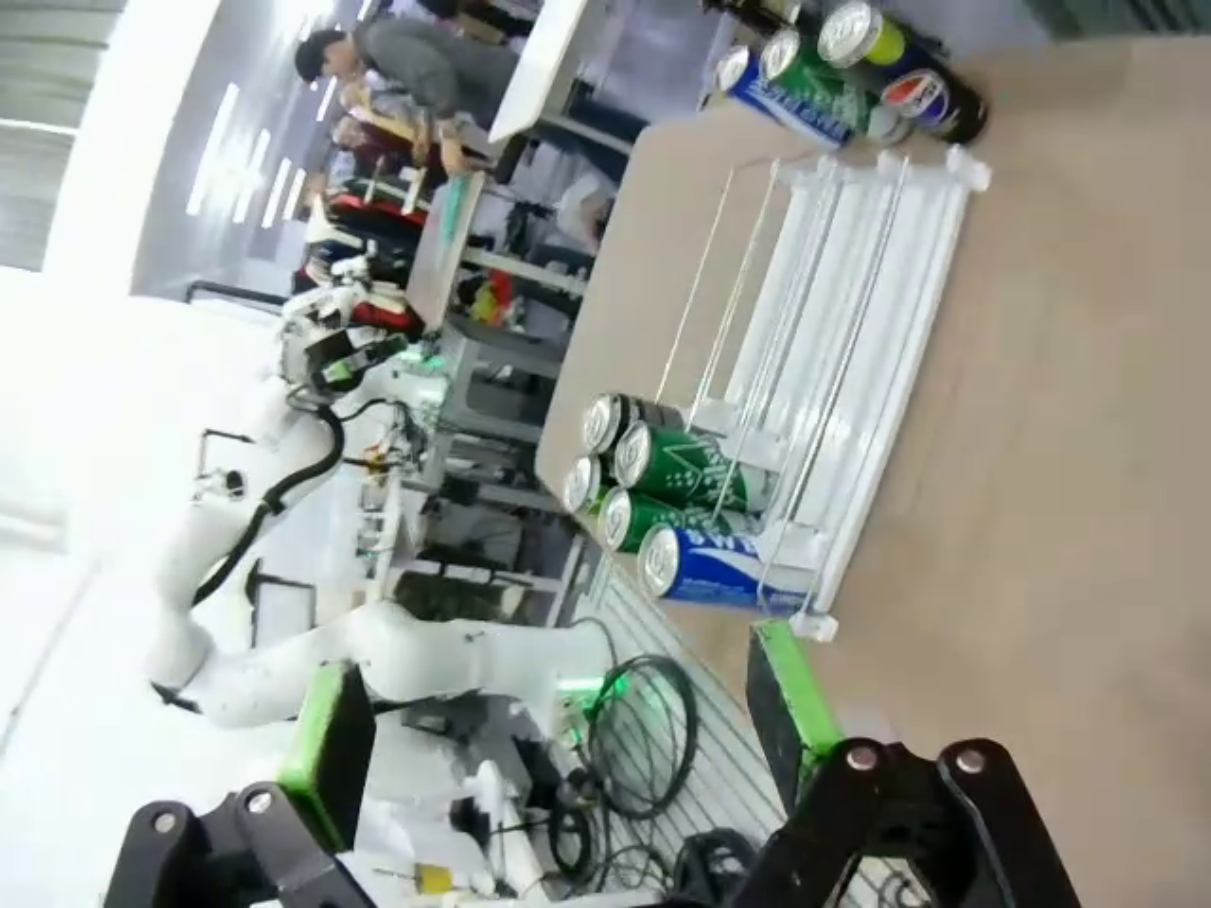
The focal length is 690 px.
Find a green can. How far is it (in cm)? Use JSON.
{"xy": [670, 464], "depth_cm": 51.9}
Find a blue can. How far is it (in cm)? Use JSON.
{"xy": [738, 76], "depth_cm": 51.8}
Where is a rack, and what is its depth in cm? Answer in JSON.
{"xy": [808, 411], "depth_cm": 55.7}
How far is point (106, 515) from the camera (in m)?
3.504
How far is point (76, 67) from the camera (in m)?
2.533
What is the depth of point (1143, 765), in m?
0.258
